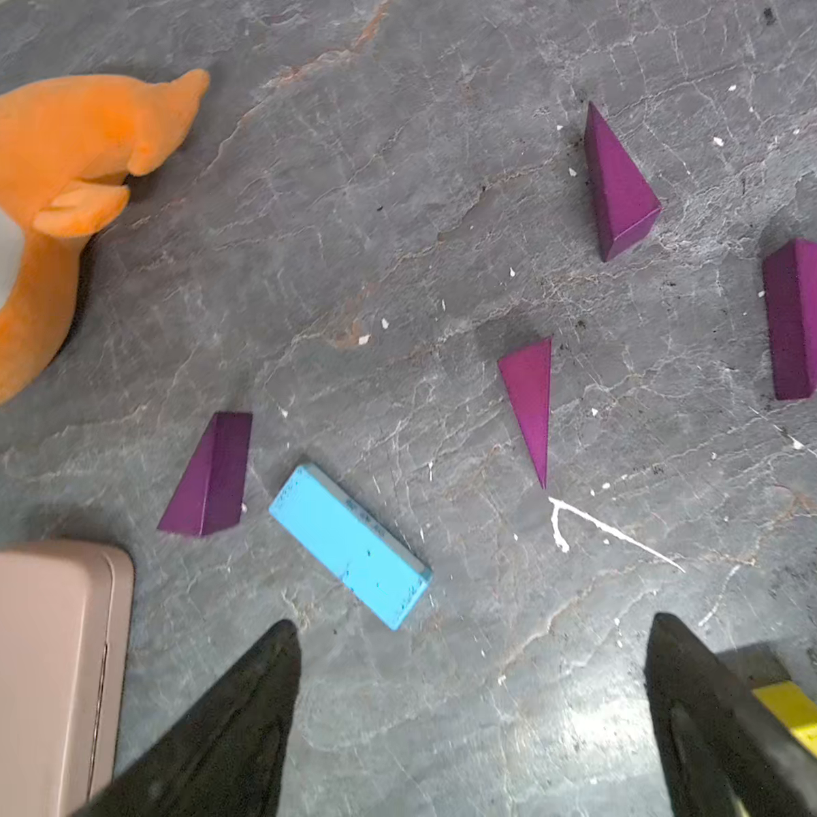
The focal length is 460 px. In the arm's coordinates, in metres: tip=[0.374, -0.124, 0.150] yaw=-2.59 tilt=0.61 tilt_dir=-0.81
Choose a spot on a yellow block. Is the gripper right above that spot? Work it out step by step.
Yellow block: at (785, 699)
Where the gripper would land: (512, 533)
Offset right in the picture ≈ 0.115 m
Offset up in the picture ≈ -0.061 m
Picture right, in the arm's axes = (cos(yaw), sin(yaw)) = (cos(-2.59), sin(-2.59)) = (-0.852, -0.524)
Picture up, in the arm's axes = (-sin(yaw), cos(yaw)) = (0.524, -0.852)
Move = offset right * picture right + offset up * picture up = 0.115 * (-0.852, -0.524) + (-0.061) * (0.524, -0.852) = (-0.130, -0.008) m
New position = tip + move = (0.374, -0.124) + (-0.130, -0.008) = (0.244, -0.132) m
Length of the move = sqrt((-0.130)^2 + (-0.008)^2) = 0.130 m
Lined up (within 0.02 m)? 0.130 >= 0.02, so no
